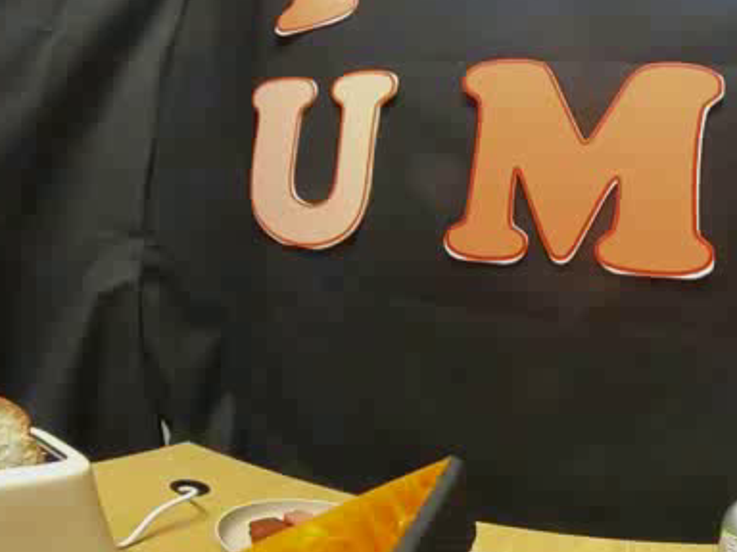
What's the camera depth reading for the spot at [672, 499]?
[a] 164.9 inches
[b] 50.7 inches
[c] 28.1 inches
[d] 91.4 inches

c

depth from camera for the spot at [388, 372]
[a] 38.1 inches
[b] 26.3 inches

a

Check whether the distance from the camera to the spot at [400, 215] exceeds 60 inches.
[a] Yes
[b] No

b

Please determine how far apart the spot at [672, 499] and the spot at [139, 131] are.
[a] 25.2 inches
[b] 49.9 inches
[c] 98.8 inches

b

